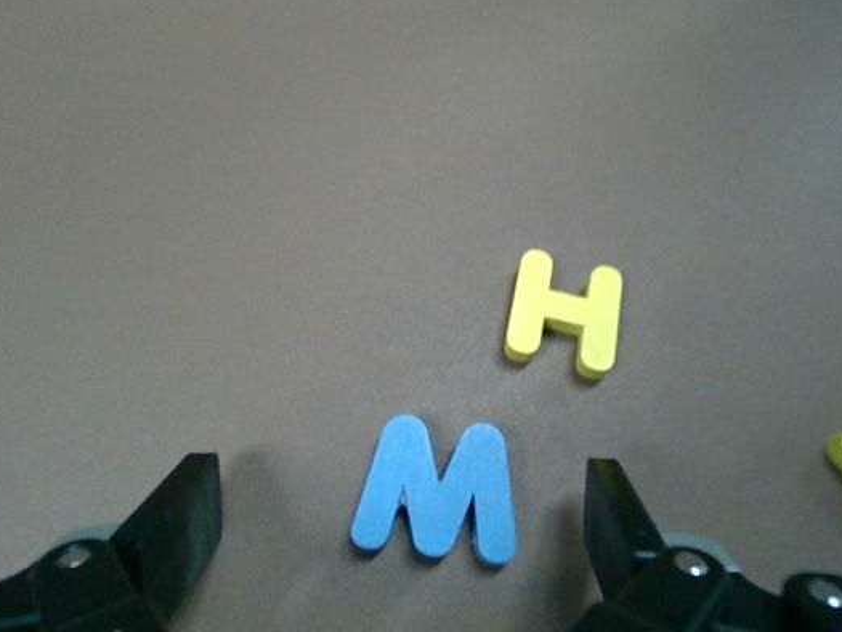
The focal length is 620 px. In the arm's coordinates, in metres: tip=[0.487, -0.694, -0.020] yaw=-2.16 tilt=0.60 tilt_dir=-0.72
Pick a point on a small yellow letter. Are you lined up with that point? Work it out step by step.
Small yellow letter: at (589, 318)
Where the gripper would land, going straight down: (403, 488)
Error right in the picture ≈ 0.051 m
Error up in the picture ≈ 0.041 m
Picture right, in the arm's axes = (cos(yaw), sin(yaw)) = (cos(-2.16), sin(-2.16)) = (-0.556, -0.831)
Picture up, in the arm's axes = (-sin(yaw), cos(yaw)) = (0.831, -0.556)
Move = error right × picture right + error up × picture up = 0.051 × (-0.556, -0.831) + 0.041 × (0.831, -0.556) = (0.006, -0.065) m
Target = tip + move = (0.487, -0.694) + (0.006, -0.065) = (0.493, -0.759) m
Length of the move = √(0.006² + (-0.065)²) = 0.065 m
Lined up (within 0.02 m)? 0.065 ≥ 0.02, so no
